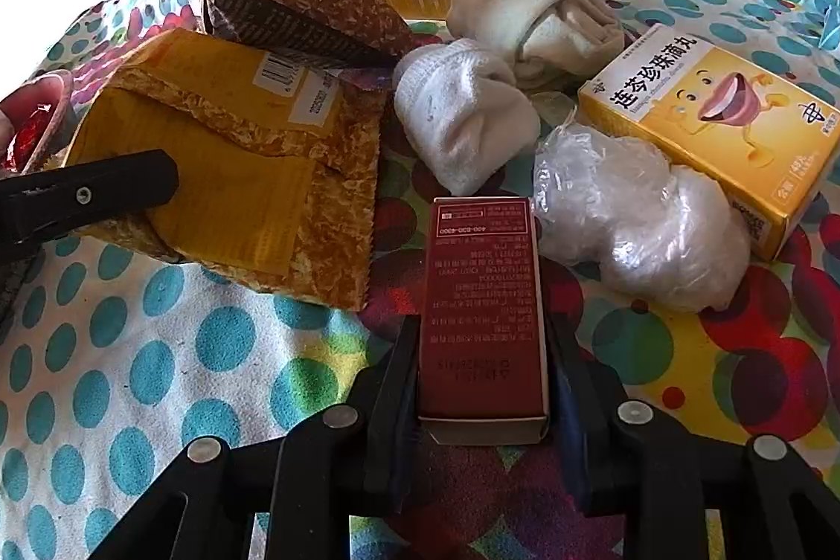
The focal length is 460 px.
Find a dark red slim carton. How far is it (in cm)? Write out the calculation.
Position in the image: (482, 311)
Edges: (421, 323), (544, 319)
Apparent span = √((544 - 421)² + (323 - 319)²) = 123 px
True span ≈ 2.8 cm
Distance from the camera = focal length · true span / apparent span = 460 · 2.8 / 123 = 10.5 cm
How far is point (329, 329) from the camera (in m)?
0.134
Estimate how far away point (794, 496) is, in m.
0.051
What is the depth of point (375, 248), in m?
0.154
